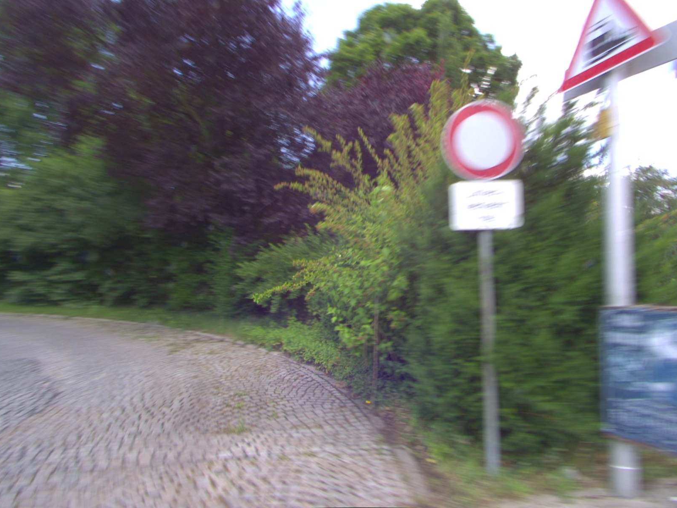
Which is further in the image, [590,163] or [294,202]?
[294,202]

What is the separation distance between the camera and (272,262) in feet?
32.9

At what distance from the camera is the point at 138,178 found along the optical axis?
1212cm

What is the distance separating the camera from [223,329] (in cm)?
1039

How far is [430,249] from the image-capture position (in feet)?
12.5

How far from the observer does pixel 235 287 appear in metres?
11.2

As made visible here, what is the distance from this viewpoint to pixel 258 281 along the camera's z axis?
9720 mm

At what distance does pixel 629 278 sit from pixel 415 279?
8.29ft

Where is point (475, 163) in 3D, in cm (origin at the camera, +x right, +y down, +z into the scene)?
(104, -66, 310)

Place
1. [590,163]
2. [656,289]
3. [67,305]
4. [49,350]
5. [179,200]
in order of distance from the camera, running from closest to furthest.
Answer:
[656,289]
[590,163]
[49,350]
[179,200]
[67,305]

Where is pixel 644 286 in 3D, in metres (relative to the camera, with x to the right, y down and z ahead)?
(2.36, 0.24, 3.07)

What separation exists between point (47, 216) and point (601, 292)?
17387 millimetres

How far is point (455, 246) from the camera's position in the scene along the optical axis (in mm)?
3453

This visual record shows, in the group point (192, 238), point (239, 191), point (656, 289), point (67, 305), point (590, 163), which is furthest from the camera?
point (67, 305)

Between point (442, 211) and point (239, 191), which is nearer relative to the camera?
point (442, 211)

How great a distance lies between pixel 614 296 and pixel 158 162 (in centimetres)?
1127

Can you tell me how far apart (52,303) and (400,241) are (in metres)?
14.8

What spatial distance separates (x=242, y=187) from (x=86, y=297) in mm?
8892

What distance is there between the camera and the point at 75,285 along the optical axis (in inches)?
599

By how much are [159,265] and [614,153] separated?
44.8ft

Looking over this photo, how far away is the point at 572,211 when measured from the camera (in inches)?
134

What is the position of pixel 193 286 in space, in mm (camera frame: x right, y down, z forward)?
(-4451, 980, 13030)

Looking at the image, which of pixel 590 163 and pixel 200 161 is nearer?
pixel 590 163
